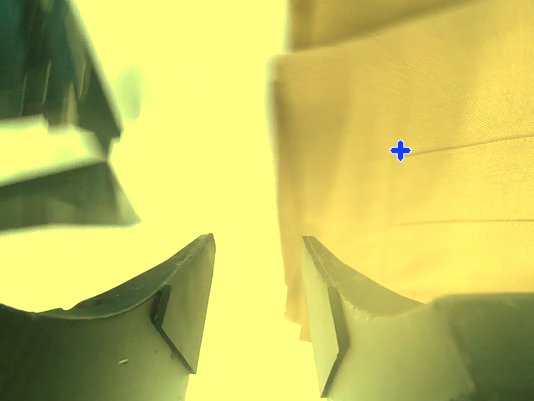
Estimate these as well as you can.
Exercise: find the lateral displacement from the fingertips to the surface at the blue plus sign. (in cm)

right: 8.4

